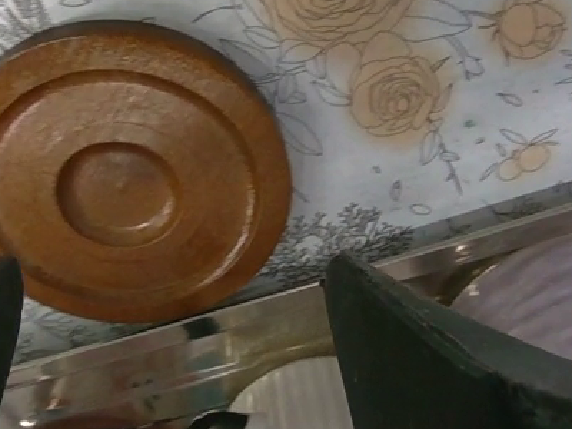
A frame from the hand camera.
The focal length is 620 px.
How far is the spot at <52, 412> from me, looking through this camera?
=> The camera's distance to the spot at <52, 412> comes out to 26.4 cm.
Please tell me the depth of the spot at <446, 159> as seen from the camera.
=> The spot at <446, 159> is at a depth of 20.9 cm.
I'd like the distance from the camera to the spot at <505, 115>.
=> The spot at <505, 115> appears at a camera distance of 20.2 cm.
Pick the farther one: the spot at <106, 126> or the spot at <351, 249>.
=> As for the spot at <106, 126> and the spot at <351, 249>, the farther away is the spot at <351, 249>.
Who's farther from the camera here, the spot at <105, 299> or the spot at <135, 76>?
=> Given the spot at <105, 299> and the spot at <135, 76>, the farther one from the lens is the spot at <105, 299>.
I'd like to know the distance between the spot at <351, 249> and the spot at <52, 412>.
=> The spot at <351, 249> and the spot at <52, 412> are 15.1 cm apart.
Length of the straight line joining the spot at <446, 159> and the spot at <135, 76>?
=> The actual distance between the spot at <446, 159> and the spot at <135, 76> is close to 10.3 cm.
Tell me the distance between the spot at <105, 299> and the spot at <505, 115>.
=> The actual distance between the spot at <105, 299> and the spot at <505, 115> is close to 14.4 cm.
